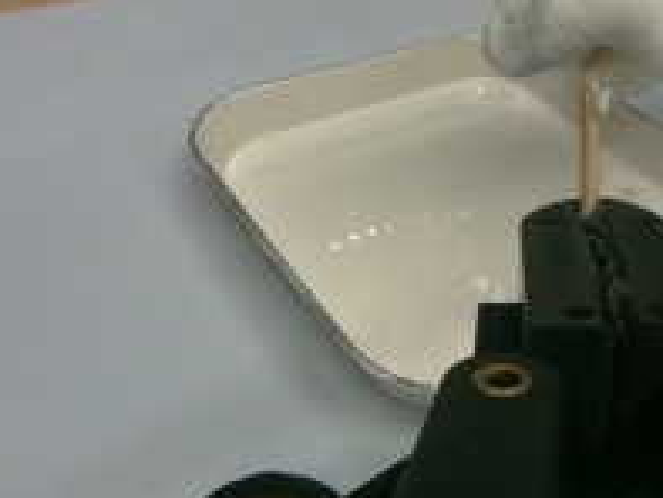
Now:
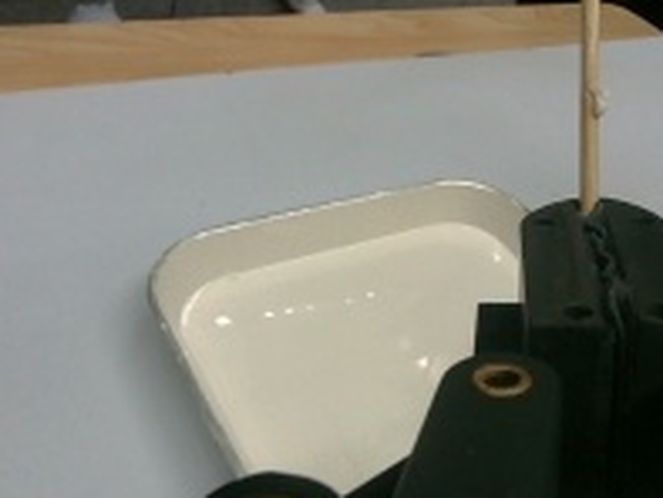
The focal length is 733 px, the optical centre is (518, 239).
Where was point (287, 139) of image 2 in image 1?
[311, 22]
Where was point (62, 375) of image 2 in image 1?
[126, 228]
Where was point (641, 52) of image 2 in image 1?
out of view
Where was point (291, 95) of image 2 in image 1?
out of view
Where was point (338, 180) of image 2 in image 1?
[365, 51]
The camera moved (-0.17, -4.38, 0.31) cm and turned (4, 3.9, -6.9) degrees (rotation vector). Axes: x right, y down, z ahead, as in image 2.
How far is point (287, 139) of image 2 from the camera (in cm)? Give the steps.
Match in image 1: (311, 22)
Lens distortion: small
With the camera's turn undone = (311, 22) rotated by (-4, -3.9, 6.9) degrees = (286, 47)
Disparity in y = 47 - 139 = -92 px
Pixels from centre = 47 - 239 = -192 px
Depth = (focal length × move down - pixels from centre × move ahead) / disparity = (733 × (-4.38) - (-192) × 0.31) / (-92) = (-3210.54 - (-59.52)) / (-92) = -3151.02 / (-92) = 34.3 cm
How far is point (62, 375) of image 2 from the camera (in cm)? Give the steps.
Match in image 1: (126, 228)
Lens distortion: small
With the camera's turn undone = (126, 228) rotated by (-4, -3.9, 6.9) degrees = (61, 228)
Disparity in y = 228 - 375 = -147 px
Pixels from centre = 228 - 239 = -11 px
Depth = (focal length × move down - pixels from centre × move ahead) / disparity = (733 × (-4.38) - (-11) × 0.31) / (-147) = (-3210.54 - (-3.41)) / (-147) = -3207.13 / (-147) = 21.8 cm
